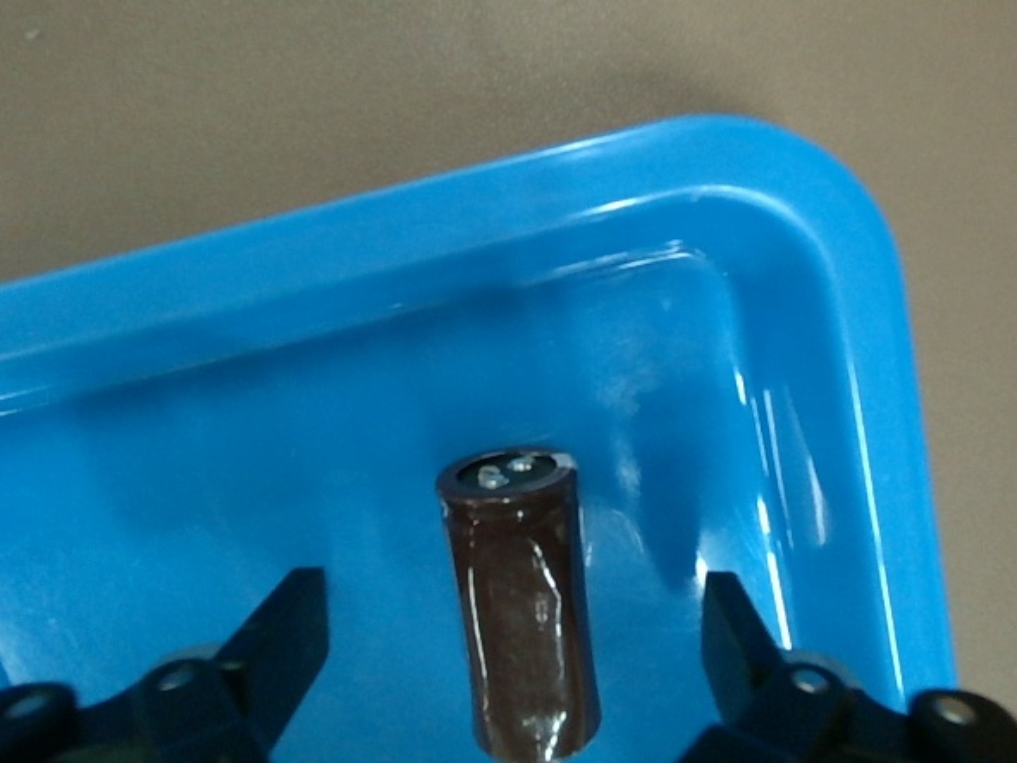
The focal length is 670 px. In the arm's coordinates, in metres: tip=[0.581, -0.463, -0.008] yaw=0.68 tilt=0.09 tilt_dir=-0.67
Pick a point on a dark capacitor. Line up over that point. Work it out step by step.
Dark capacitor: pixel (518, 603)
Where the gripper would land: (514, 609)
Gap right in the image ≈ 0.002 m
Gap up in the image ≈ 0.019 m
Image right, in the arm's axes = (cos(yaw), sin(yaw)) = (cos(0.68), sin(0.68)) = (0.778, 0.629)
Image up, in the arm's axes = (-sin(yaw), cos(yaw)) = (-0.629, 0.778)
Move = gap right * image right + gap up * image up = 0.002 * (0.778, 0.629) + 0.019 * (-0.629, 0.778) = (-0.010, 0.016) m
Goal = tip + move = (0.581, -0.463) + (-0.010, 0.016) = (0.571, -0.447) m
Distance to move = sqrt((-0.010)^2 + 0.016^2) = 0.019 m
Lined up to begin with (within 0.02 m)? 0.019 < 0.02, so yes
